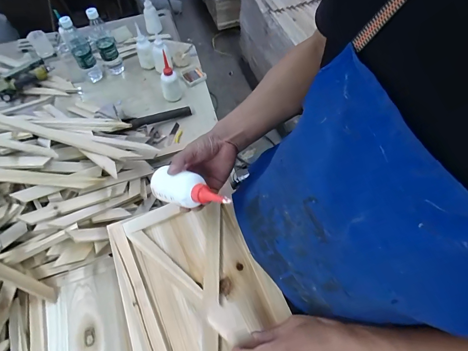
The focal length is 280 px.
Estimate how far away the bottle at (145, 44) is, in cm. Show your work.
Endpoints: (136, 23), (143, 69)
Physical size ≈ 16.7 cm
Size in pixels = √((143 − 136)² + (69 − 23)²) = 47 px
Depth = focal length × physical size ÷ size in pixels = 280 × 16.7 ÷ 47 = 99.5 cm
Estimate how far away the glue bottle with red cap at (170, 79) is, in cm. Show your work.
Endpoints: (162, 49), (178, 101)
Physical size ≈ 17.6 cm
Size in pixels = √((178 − 162)² + (101 − 49)²) = 54 px
Depth = focal length × physical size ÷ size in pixels = 280 × 17.6 ÷ 54 = 91.3 cm
